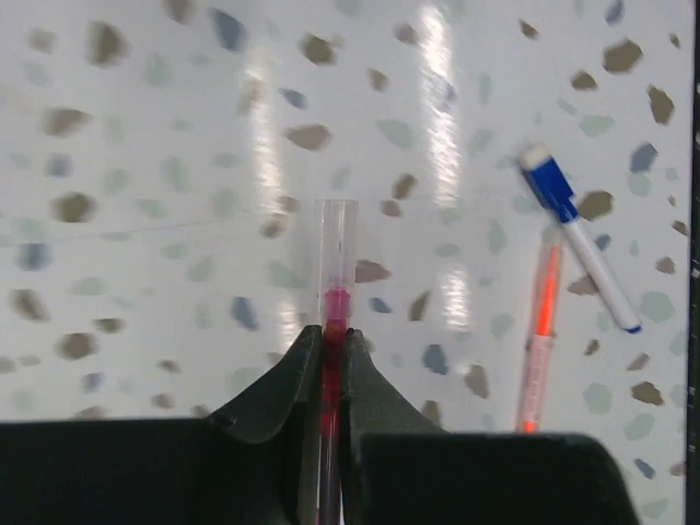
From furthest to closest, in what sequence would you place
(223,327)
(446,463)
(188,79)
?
(223,327) > (188,79) > (446,463)

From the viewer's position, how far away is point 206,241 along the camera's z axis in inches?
8.33

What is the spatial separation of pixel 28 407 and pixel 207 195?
150 millimetres

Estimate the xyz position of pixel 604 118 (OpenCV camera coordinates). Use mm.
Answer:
(122, -72, 208)

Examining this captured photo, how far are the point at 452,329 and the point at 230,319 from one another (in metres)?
0.115

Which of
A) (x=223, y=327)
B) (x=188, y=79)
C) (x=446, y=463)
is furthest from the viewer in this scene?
(x=223, y=327)

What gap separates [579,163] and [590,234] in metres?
0.036

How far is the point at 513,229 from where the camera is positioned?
0.215 meters

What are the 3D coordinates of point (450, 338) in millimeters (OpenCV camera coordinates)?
(49, 38, 225)

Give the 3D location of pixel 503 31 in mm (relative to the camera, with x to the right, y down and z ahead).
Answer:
(69, -111, 199)

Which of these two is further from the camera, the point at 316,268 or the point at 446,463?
the point at 316,268

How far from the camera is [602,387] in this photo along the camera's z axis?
23.2 cm

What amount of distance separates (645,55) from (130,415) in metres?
0.318

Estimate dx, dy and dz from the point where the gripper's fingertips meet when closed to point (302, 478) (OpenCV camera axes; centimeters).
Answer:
(-0.4, 2.5, -5.1)

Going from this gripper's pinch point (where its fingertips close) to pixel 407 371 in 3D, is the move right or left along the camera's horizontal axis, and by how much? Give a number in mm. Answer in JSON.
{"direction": "right", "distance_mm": 35}

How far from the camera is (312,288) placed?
8.56 inches

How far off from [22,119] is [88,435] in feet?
0.758

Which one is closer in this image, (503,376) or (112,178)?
(112,178)

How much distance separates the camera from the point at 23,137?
20.0 centimetres

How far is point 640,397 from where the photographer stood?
0.768ft

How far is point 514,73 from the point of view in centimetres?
20.3

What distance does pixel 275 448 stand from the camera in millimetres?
64

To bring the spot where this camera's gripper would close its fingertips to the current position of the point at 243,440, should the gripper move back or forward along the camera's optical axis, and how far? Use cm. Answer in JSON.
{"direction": "back", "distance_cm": 9.1}

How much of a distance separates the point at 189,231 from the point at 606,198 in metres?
0.210

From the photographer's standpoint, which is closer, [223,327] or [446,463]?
[446,463]

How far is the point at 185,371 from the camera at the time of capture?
22.3cm

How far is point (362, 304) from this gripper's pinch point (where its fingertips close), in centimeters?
7.3
